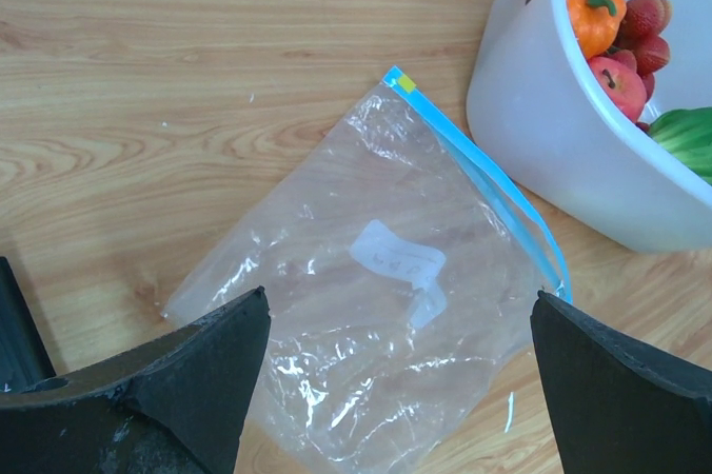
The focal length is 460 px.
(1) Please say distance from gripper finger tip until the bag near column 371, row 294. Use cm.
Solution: 20.1 cm
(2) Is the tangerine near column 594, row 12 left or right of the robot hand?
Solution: right
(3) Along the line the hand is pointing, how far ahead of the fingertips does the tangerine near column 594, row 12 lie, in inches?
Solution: 11.5 in
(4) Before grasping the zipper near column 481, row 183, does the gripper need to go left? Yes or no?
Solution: no
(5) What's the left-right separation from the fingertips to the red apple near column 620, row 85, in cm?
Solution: right 18.7 cm
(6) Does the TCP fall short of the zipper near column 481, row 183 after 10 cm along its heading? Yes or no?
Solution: yes
